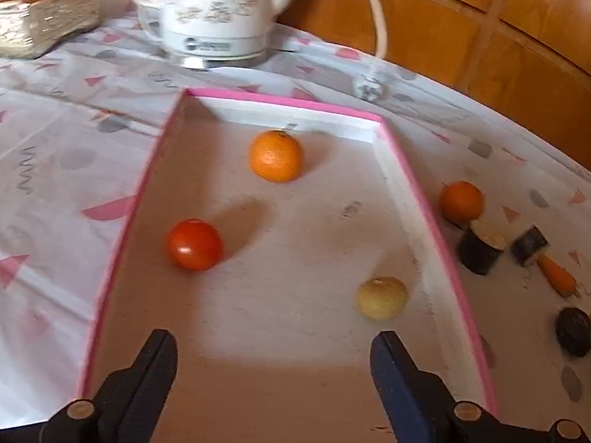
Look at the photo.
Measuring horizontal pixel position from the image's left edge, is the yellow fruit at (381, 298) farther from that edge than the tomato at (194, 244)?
yes
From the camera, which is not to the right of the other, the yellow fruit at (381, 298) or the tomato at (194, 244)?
the tomato
